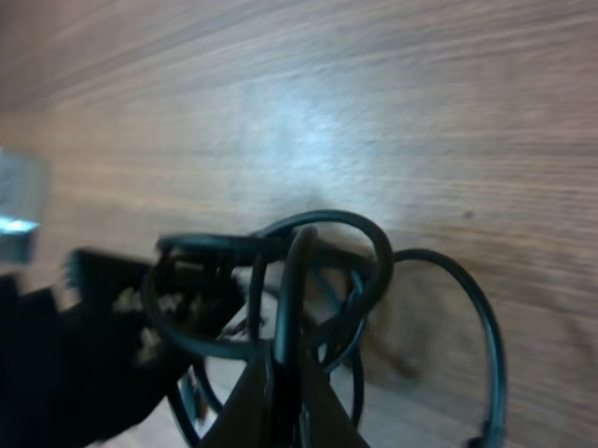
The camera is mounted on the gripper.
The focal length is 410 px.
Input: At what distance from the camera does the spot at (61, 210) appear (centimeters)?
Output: 44.0 cm, roughly.
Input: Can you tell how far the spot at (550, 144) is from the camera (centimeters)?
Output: Looks like 18.2 cm.
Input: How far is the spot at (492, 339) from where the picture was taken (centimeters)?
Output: I'd estimate 19.1 cm.
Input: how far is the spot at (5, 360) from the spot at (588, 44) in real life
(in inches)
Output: They're about 10.3 in apart.
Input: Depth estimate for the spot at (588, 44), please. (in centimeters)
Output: Roughly 17.5 cm from the viewpoint.
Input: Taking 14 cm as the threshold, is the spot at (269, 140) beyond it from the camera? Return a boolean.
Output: true
